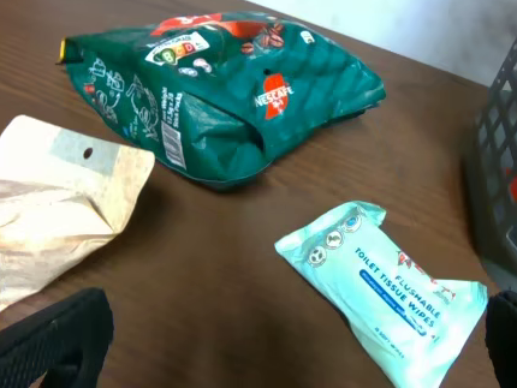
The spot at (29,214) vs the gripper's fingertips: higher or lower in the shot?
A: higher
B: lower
A
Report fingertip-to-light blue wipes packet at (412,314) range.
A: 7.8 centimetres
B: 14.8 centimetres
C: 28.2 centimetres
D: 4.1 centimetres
B
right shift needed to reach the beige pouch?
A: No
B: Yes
A
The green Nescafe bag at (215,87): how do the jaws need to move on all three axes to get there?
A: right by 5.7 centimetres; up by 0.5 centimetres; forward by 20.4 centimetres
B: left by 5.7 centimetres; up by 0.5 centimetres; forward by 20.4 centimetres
B
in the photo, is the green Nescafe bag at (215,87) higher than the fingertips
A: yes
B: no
A
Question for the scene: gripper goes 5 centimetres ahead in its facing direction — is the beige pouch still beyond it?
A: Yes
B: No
A
